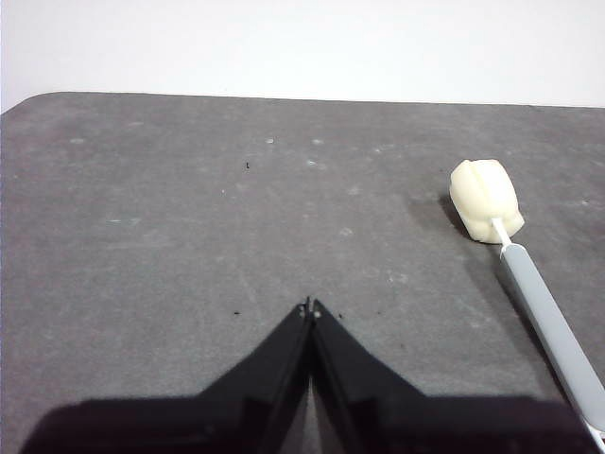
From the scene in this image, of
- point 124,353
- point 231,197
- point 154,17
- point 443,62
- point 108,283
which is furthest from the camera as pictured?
point 443,62

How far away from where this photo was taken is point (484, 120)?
685mm

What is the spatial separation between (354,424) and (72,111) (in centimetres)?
67.5

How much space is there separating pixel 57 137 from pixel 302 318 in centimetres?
53.2

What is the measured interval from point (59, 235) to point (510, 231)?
1.262ft

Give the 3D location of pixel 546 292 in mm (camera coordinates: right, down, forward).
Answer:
(166, 46, 302)

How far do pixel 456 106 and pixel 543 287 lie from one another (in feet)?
1.68

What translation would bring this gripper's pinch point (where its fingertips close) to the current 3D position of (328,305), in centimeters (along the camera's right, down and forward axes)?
(1.3, 2.8, 17.2)

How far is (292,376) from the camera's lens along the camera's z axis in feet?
0.31

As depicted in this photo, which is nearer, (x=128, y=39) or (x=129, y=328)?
(x=129, y=328)

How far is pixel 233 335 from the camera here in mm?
276

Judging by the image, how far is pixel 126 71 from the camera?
0.68m

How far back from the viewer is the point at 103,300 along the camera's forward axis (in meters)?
0.30

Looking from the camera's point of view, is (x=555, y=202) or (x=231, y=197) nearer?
(x=231, y=197)

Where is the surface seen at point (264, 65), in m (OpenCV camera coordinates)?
(-0.073, -0.259, 0.688)

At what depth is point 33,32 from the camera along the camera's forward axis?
634 mm

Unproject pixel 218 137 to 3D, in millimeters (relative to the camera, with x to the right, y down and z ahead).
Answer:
(-119, -118, 561)

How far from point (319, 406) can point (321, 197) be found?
34.3 centimetres

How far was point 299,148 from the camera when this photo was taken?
547mm

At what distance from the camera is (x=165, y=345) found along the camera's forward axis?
26.6 cm

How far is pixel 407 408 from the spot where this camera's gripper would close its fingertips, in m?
0.08

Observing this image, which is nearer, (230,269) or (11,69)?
(230,269)

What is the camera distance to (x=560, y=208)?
1.489 ft

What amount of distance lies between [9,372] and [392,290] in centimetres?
24.8

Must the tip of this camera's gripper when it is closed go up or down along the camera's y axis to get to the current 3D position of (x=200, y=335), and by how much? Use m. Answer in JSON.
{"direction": "down", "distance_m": 0.042}

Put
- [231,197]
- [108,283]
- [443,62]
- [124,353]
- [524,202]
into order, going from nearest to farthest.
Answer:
[124,353] < [108,283] < [231,197] < [524,202] < [443,62]

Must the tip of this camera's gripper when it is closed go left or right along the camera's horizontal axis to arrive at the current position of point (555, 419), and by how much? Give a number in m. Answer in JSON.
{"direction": "right", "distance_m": 0.031}
